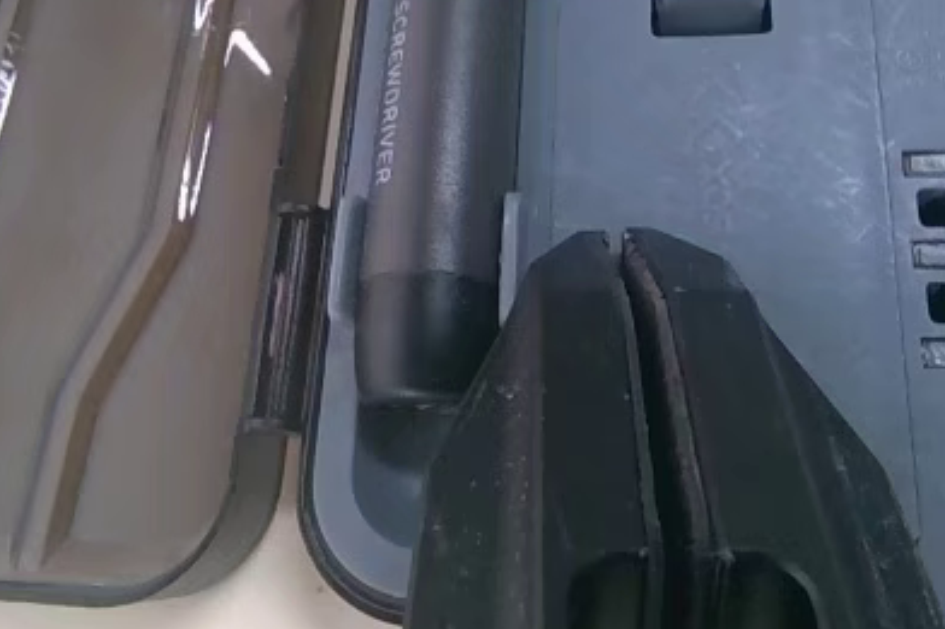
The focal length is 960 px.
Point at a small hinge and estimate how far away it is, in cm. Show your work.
Location: (295, 307)
Endpoints: (276, 428), (308, 209)
Size in the image = √((308 − 276)² + (428 − 209)²) = 221 px
Physical size ≈ 2.7 cm
Depth = focal length × physical size ÷ size in the image = 960 × 2.7 ÷ 221 = 11.7 cm
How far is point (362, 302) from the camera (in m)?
0.104
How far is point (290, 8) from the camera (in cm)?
14.1
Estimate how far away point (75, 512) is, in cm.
12.0
